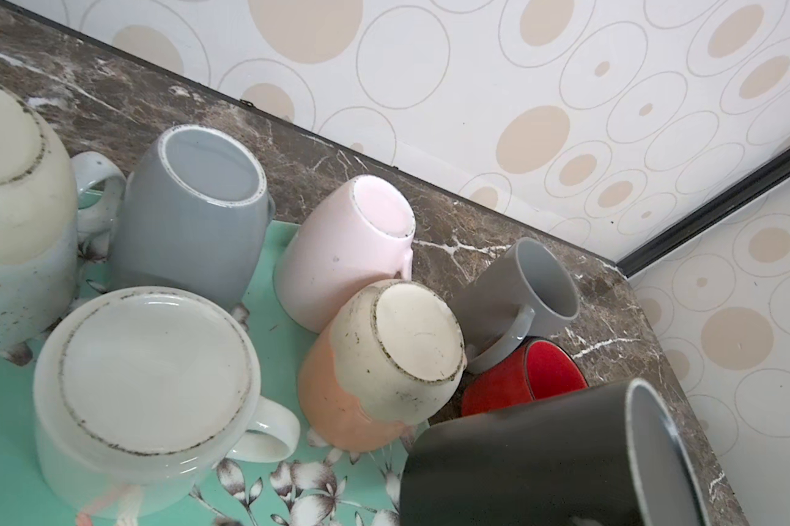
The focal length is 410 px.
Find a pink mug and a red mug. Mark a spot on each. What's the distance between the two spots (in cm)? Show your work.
Pink mug: at (347, 250), depth ≈ 27.2 cm
Red mug: at (493, 387), depth ≈ 34.9 cm
Difference across the image ≈ 15.0 cm
Depth difference = 34.9 - 27.2 = 7.7 cm
Straight-line distance = √(difference across the image² + depth difference²) = √(15.0² + 7.7²) = 16.9 cm
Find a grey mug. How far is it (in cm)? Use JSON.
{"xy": [521, 301], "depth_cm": 33.8}
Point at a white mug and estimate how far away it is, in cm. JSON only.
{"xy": [151, 405], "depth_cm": 16.3}
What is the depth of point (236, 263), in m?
0.233
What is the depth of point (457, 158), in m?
0.575
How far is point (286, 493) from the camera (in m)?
0.257
